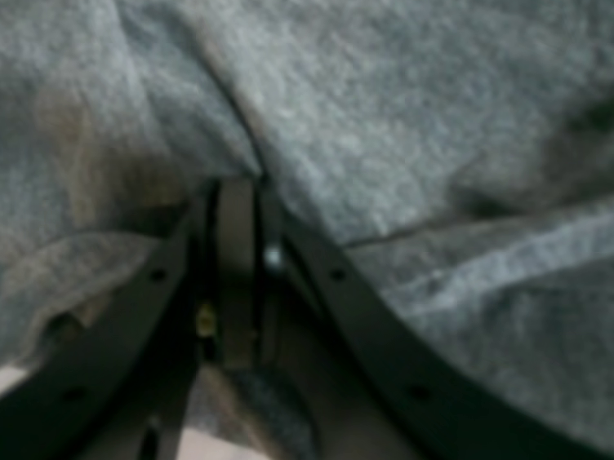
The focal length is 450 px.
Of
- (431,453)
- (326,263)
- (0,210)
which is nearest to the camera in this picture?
(431,453)

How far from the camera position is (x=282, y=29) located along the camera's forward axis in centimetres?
14.4

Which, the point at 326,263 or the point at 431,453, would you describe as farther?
the point at 326,263

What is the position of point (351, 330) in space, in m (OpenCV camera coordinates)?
(0.007, 0.016, 0.071)

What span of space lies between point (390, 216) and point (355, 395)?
0.260 feet

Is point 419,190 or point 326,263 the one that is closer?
point 326,263

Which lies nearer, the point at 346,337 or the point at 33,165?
the point at 346,337

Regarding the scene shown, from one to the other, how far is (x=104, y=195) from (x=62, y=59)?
46 millimetres

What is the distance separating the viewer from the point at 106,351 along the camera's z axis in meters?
0.062

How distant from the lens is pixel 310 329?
8.2cm

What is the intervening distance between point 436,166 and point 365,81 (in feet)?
0.112

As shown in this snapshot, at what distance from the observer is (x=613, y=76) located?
0.139 meters

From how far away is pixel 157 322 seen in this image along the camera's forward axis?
0.227 ft

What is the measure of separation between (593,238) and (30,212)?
0.482ft

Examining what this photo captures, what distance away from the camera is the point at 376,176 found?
0.139 metres

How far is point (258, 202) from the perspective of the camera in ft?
0.328

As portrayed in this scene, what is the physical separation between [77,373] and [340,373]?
0.127 feet

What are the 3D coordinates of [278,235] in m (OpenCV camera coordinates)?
(-0.006, 0.001, 0.095)

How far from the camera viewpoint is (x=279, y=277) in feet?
0.304

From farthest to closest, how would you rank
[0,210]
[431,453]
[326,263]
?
[0,210] → [326,263] → [431,453]

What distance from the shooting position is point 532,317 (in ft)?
0.379

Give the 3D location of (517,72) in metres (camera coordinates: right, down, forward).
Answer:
(0.061, -0.046, 0.140)
